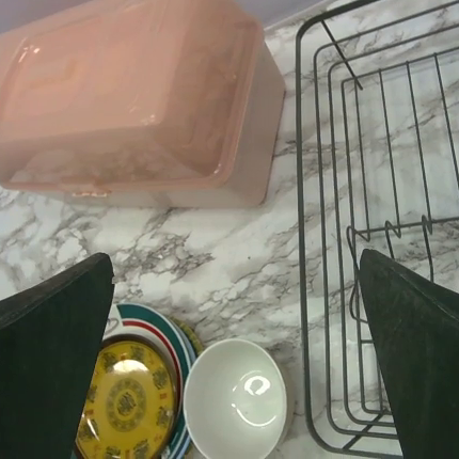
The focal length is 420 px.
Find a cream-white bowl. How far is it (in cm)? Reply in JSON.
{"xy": [238, 402], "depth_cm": 45.7}
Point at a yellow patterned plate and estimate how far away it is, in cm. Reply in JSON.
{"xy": [128, 413], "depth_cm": 47.1}
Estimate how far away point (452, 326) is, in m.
0.080
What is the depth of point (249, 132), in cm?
46.4
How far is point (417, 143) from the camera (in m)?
0.458
